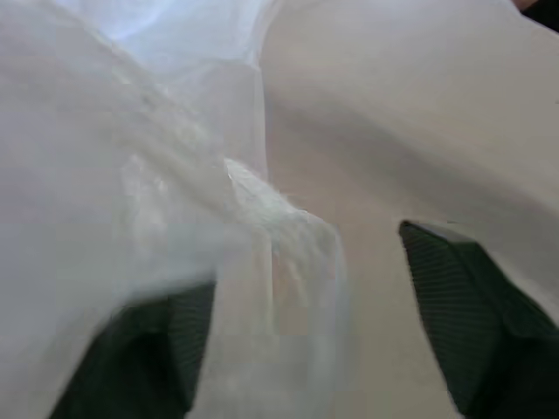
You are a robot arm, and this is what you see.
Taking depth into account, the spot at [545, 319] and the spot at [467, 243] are 20 millimeters apart.
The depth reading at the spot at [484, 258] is 70 millimeters.
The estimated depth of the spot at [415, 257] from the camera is 91 millimeters.
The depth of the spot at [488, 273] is 66 millimeters.
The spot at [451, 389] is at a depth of 73 millimeters.
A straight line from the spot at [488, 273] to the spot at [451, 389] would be 28 millimeters long.
